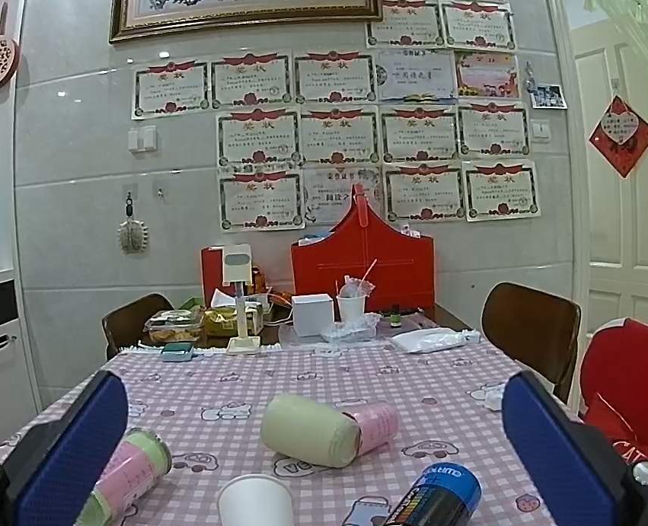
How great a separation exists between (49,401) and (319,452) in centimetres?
157.4

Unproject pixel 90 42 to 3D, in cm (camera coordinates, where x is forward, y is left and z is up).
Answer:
(145.0, 86.4, 81.1)

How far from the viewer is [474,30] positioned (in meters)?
1.47

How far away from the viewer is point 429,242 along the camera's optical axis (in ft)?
4.42

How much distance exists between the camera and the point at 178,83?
4.846 feet

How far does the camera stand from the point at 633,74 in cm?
188.2

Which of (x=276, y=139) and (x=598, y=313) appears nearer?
(x=276, y=139)

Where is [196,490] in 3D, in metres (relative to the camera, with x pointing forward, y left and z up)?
(0.480, 0.144, -0.261)

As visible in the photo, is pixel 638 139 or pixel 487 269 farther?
pixel 638 139

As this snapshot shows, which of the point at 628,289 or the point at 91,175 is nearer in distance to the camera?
the point at 91,175

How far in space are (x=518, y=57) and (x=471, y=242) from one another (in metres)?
0.70

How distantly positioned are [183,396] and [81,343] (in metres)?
1.05

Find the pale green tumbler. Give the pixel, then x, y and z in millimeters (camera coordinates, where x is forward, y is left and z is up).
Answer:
(312, 430), at (518, 12, -193)

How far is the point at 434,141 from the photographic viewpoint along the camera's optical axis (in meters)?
1.51

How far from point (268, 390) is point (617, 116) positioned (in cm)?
224.8

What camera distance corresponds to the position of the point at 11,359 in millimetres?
1446

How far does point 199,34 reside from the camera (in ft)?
4.79

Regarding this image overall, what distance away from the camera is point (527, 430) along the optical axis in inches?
3.89

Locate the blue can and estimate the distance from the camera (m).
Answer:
(426, 521), 0.324 m
